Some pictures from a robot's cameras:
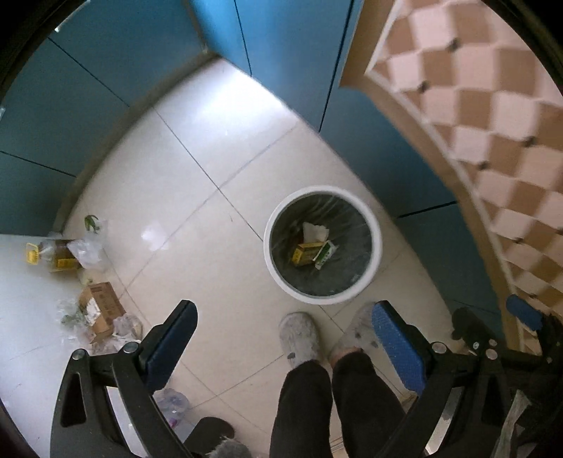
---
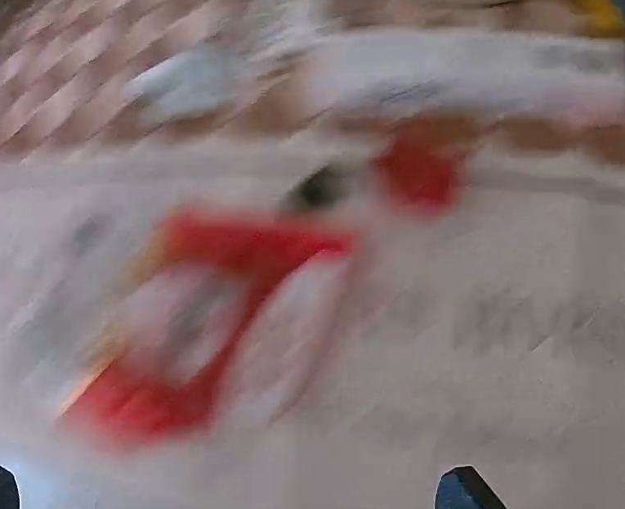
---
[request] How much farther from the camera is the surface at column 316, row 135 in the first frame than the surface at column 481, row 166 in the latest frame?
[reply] 403 millimetres
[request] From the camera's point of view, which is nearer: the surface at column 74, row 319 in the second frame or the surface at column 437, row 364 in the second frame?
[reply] the surface at column 437, row 364 in the second frame
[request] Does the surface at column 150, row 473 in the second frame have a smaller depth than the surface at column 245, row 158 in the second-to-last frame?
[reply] yes
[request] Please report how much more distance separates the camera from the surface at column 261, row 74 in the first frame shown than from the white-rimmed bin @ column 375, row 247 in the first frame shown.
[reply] 106 millimetres
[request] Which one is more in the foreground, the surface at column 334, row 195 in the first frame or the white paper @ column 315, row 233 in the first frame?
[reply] the surface at column 334, row 195 in the first frame
